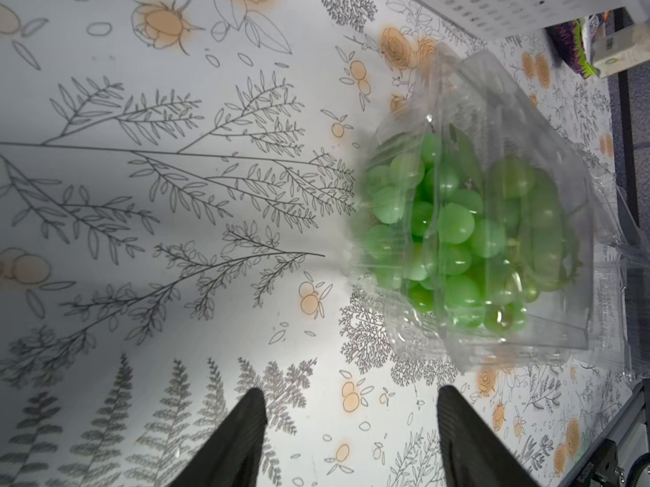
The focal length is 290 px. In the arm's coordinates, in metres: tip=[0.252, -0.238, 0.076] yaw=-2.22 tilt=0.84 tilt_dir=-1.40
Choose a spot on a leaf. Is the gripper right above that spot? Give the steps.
Leaf: at (18, 45)
Going straight down, the gripper lands at: (274, 355)
Gap right in the image ≈ -0.093 m
Gap up in the image ≈ 0.108 m
Image right, in the arm's axes = (cos(yaw), sin(yaw)) = (cos(-2.22), sin(-2.22)) = (-0.605, -0.797)
Image up, in the arm's axes = (-sin(yaw), cos(yaw)) = (0.797, -0.605)
Move = gap right × image right + gap up × image up = -0.093 × (-0.605, -0.797) + 0.108 × (0.797, -0.605) = (0.142, 0.009) m
New position = tip + move = (0.252, -0.238) + (0.142, 0.009) = (0.394, -0.229) m
Length of the move = √(0.142² + 0.009²) = 0.142 m
Lined up (within 0.02 m)? 0.142 ≥ 0.02, so no
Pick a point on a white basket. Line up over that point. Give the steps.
White basket: at (496, 4)
Going straight down, the gripper lands at: (274, 355)
Gap right in the image ≈ 0.135 m
Gap up in the image ≈ 0.211 m
Image right, in the arm's axes = (cos(yaw), sin(yaw)) = (cos(-2.22), sin(-2.22)) = (-0.605, -0.797)
Image up, in the arm's axes = (-sin(yaw), cos(yaw)) = (0.797, -0.605)
Move = gap right × image right + gap up × image up = 0.135 × (-0.605, -0.797) + 0.211 × (0.797, -0.605) = (0.086, -0.235) m
New position = tip + move = (0.252, -0.238) + (0.086, -0.235) = (0.338, -0.473) m
Length of the move = √(0.086² + (-0.235)²) = 0.250 m
Lined up before moving (within 0.02 m)? 0.250 ≥ 0.02, so no
